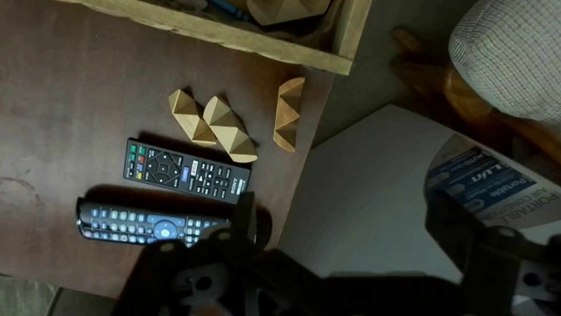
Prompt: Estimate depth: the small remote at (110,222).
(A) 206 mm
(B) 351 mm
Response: (B) 351 mm

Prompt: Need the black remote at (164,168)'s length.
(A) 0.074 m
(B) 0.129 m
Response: (B) 0.129 m

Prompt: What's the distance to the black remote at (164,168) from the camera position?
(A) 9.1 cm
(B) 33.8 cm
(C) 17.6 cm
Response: (B) 33.8 cm

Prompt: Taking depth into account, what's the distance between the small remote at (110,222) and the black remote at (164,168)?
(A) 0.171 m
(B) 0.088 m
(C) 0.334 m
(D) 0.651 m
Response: (B) 0.088 m

